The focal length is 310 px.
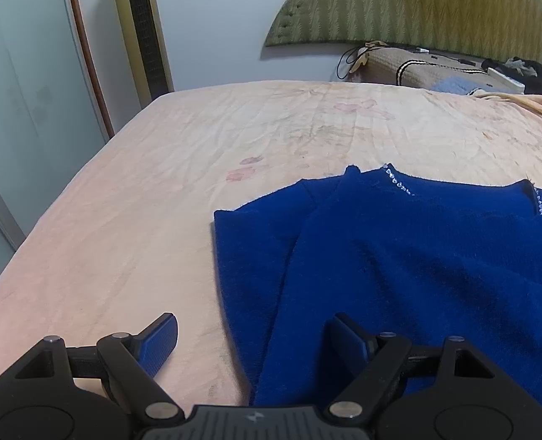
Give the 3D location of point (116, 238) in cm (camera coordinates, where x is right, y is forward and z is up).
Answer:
(-12.9, 24.1, -1.4)

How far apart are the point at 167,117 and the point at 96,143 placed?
0.97m

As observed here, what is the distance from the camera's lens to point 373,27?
1100 millimetres

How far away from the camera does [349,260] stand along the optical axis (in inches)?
7.00

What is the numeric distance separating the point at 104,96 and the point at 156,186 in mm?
1258

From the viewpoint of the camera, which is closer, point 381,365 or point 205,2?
point 381,365

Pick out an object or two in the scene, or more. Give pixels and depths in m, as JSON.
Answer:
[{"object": "tall gold tower fan", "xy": [141, 36], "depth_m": 0.867}, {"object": "pillow", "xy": [418, 69], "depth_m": 0.823}, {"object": "peach bed sheet", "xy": [158, 199], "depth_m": 0.281}, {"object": "green headboard", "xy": [426, 6], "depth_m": 1.028}]

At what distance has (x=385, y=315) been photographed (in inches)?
5.66

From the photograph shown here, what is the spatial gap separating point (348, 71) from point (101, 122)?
109.6 centimetres

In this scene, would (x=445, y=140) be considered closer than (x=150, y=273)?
No

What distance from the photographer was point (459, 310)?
143 millimetres

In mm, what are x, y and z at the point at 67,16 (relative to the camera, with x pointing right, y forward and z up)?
(-818, 878, 865)

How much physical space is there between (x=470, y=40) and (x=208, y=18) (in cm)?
123.8

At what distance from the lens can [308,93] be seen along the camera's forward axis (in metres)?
0.48

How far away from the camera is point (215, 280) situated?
20.9 centimetres

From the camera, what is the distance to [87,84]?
1113 mm

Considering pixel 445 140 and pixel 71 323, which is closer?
pixel 71 323

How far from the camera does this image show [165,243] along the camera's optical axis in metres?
0.24
